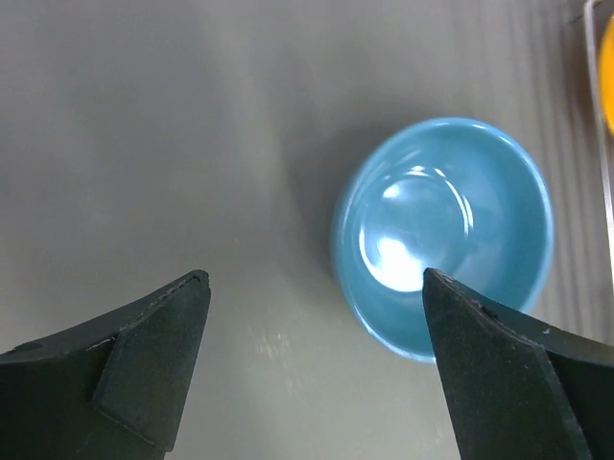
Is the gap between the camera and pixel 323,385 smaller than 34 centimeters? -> Yep
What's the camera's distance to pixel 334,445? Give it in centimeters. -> 21.7 centimeters
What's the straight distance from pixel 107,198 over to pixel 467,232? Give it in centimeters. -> 19.0 centimeters
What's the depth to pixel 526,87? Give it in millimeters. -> 224 millimeters
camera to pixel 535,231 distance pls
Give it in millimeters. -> 190 millimeters
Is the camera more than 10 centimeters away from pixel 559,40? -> Yep
